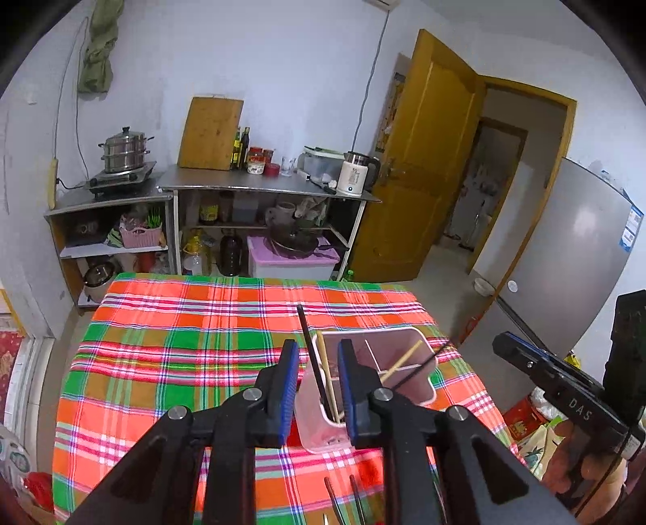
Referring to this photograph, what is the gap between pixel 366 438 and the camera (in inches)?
2.57

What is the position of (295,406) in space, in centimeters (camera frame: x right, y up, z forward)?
(-3.5, -17.5, 31.9)

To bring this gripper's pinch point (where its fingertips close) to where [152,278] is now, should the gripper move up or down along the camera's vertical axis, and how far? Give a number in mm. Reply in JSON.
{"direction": "up", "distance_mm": 44}

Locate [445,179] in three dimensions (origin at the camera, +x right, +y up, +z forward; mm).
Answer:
(974, 800, 1634)

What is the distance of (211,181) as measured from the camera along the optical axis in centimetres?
104.8

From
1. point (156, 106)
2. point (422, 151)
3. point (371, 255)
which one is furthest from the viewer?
point (371, 255)

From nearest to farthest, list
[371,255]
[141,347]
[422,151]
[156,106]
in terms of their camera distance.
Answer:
[141,347] → [156,106] → [422,151] → [371,255]

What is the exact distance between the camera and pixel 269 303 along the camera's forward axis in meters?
0.498

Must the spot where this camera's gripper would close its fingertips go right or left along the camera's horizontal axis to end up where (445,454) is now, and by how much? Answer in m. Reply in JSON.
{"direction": "right", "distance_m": 0.038}

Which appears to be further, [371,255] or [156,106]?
[371,255]

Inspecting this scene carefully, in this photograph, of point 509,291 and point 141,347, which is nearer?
point 141,347

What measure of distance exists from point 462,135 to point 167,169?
81.14 inches

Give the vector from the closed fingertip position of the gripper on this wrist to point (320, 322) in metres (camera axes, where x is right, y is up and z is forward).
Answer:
(0.000, -0.043, 0.352)

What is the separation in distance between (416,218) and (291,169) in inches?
39.10

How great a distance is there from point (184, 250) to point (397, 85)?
6.129 feet

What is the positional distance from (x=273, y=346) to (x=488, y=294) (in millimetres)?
2739

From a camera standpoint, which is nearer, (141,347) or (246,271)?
(141,347)

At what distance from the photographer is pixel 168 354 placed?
12.66 inches

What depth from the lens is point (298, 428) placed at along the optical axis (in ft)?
0.966

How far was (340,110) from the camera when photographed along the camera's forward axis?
54.17 inches

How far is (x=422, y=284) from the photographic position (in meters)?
2.219

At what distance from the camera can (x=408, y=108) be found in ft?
3.826

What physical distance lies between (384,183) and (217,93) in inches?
46.54

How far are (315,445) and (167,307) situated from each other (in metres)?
0.356

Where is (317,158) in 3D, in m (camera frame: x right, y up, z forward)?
(-0.019, 0.736, 1.346)

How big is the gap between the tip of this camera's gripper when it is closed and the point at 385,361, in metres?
0.222

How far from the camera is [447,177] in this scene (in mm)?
1629
